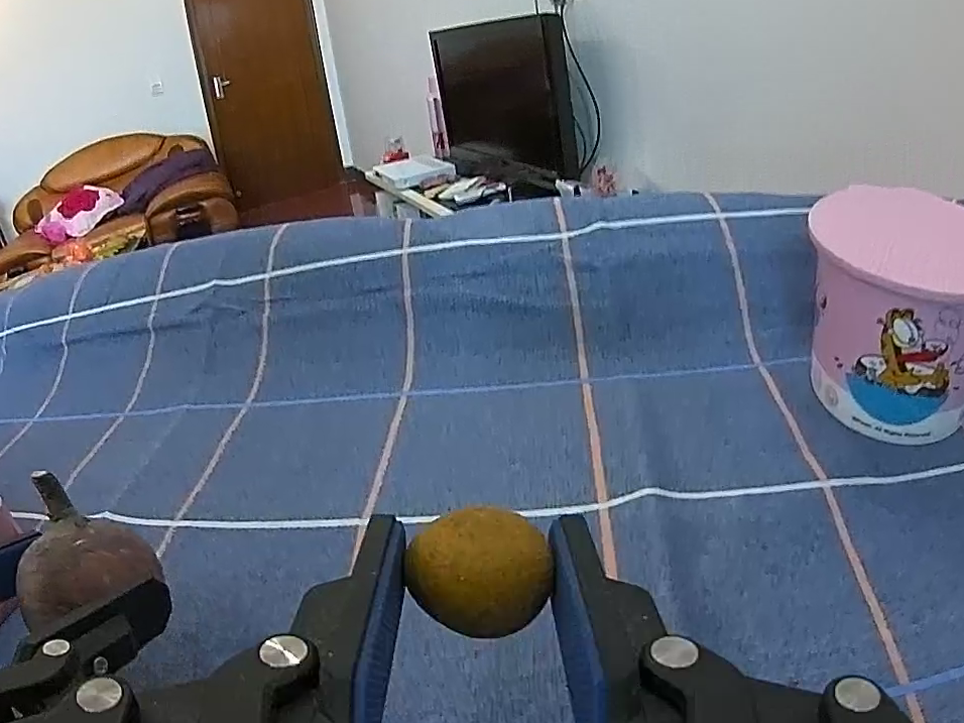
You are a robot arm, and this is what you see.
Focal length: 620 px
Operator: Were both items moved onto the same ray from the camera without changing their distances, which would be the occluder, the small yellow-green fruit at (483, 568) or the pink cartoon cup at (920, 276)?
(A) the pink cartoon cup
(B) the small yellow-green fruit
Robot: (B)
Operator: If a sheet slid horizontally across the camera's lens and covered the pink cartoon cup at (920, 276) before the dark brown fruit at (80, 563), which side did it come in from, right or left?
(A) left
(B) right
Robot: (B)
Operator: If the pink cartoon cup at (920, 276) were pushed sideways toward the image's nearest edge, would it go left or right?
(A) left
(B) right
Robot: (B)
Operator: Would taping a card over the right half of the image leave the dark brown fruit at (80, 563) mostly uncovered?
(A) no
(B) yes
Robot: (B)
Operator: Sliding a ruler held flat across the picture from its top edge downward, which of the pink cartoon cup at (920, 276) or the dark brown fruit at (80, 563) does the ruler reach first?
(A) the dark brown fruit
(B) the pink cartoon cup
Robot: (B)
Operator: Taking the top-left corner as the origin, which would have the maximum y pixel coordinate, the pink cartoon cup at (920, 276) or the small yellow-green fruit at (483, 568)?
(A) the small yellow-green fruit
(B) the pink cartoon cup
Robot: (A)
